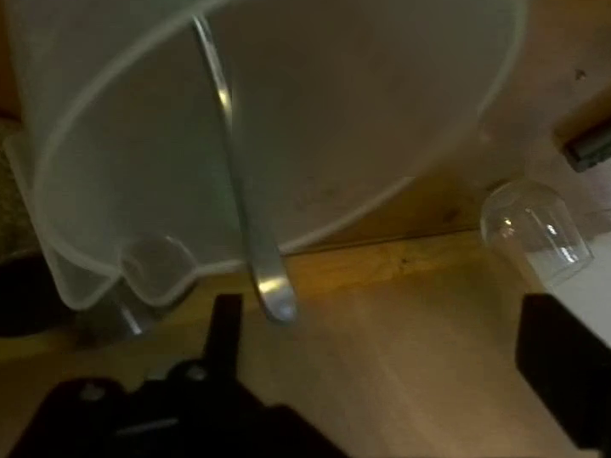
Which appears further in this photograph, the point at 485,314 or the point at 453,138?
the point at 485,314

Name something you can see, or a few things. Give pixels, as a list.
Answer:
- fork [238,171]

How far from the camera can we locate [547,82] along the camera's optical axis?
514 mm

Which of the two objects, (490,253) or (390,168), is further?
(490,253)

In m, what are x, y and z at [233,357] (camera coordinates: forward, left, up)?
(0.129, 0.015, -0.027)

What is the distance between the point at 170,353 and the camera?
0.45m

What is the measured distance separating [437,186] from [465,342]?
0.537 ft

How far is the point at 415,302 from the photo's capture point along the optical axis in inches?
25.03

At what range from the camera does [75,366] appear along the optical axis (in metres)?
0.40

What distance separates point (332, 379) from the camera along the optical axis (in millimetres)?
512

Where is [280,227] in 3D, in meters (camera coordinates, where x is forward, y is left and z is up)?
(0.278, 0.012, 0.001)

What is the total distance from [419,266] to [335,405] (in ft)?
0.76

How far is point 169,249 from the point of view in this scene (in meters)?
0.23

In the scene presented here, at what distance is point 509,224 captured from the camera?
674 millimetres

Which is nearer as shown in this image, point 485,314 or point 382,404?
point 382,404

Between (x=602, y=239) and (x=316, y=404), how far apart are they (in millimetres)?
814

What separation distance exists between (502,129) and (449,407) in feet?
0.81

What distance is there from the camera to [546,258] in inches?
26.16
